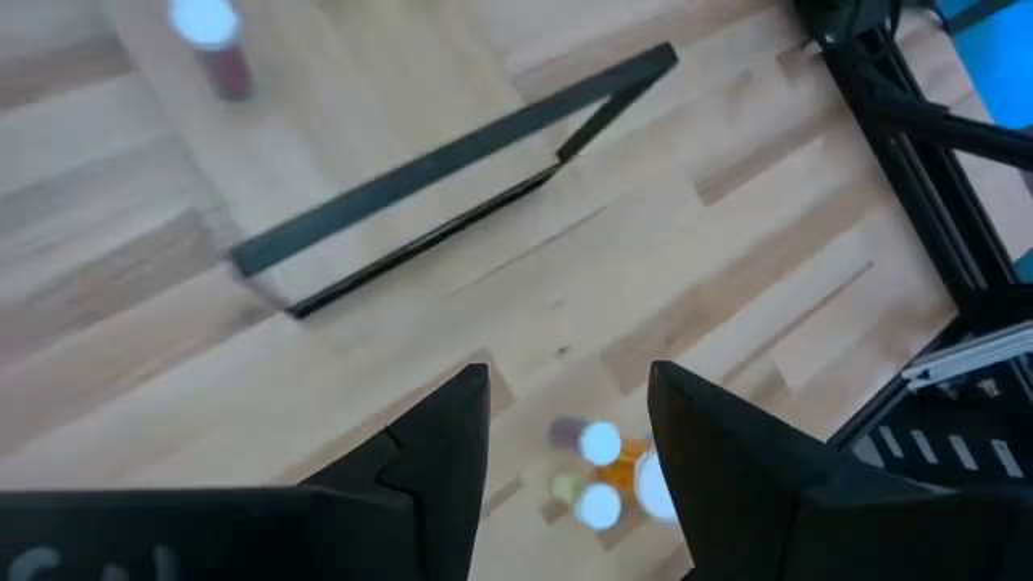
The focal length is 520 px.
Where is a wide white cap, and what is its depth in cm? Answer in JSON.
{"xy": [598, 509], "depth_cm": 31.8}
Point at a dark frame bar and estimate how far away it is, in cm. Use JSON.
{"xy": [630, 78], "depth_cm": 22.4}
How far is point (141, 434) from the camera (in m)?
0.301
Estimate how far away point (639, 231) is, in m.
0.423
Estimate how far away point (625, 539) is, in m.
0.386
